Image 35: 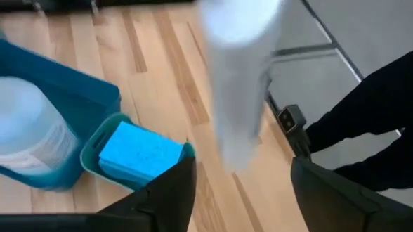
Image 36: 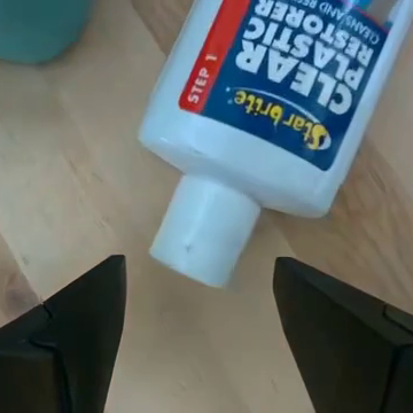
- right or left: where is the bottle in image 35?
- left
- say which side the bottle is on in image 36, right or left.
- right
